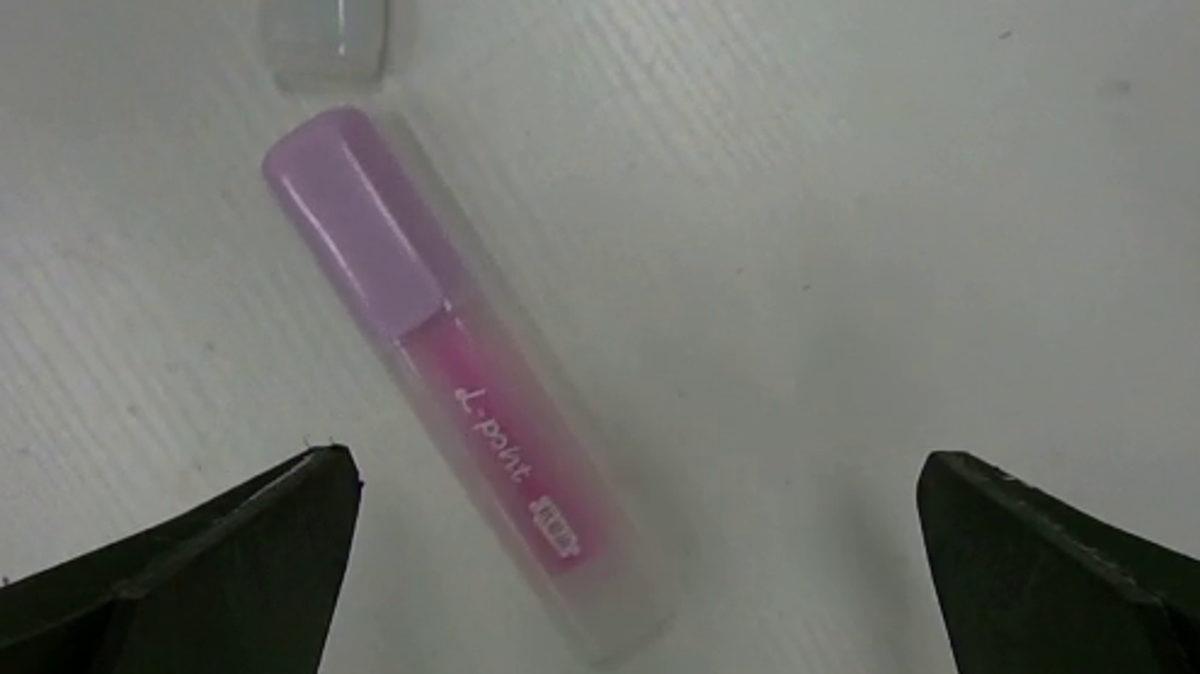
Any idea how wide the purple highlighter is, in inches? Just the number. 0.9
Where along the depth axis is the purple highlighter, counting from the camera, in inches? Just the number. 7.7
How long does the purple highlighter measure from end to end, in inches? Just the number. 5.0
